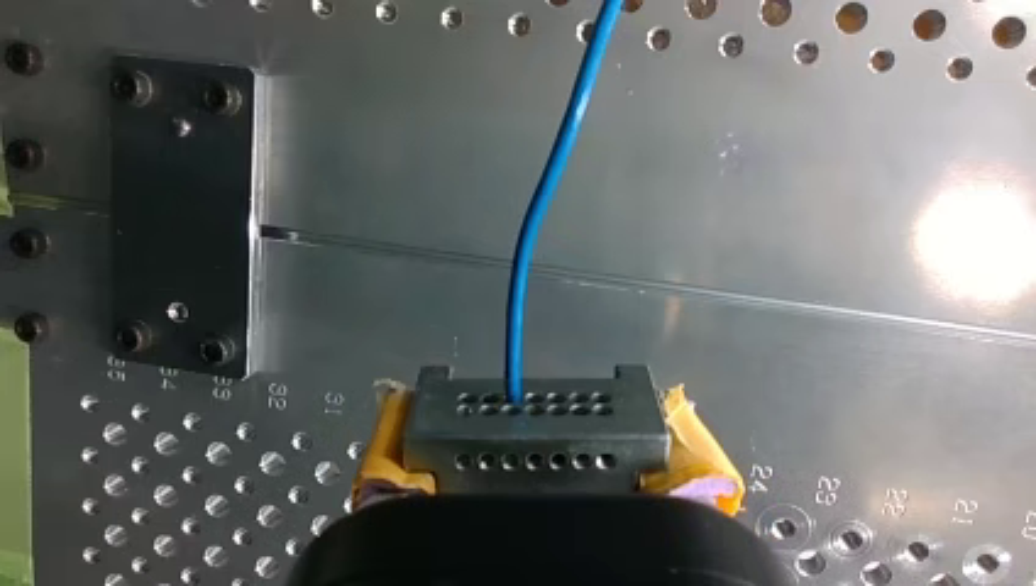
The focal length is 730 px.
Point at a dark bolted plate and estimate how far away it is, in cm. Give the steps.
Position in the image: (184, 213)
Opposite edges: (178, 366), (183, 61)
Size in pixels = √((183 − 178)² + (366 − 61)²) = 305 px
True size ≈ 9.8 cm
Distance from the camera = focal length × true size / size in pixels = 730 × 9.8 / 305 = 23.5 cm
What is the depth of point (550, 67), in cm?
21.4
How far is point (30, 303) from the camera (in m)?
0.258
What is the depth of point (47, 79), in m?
0.240
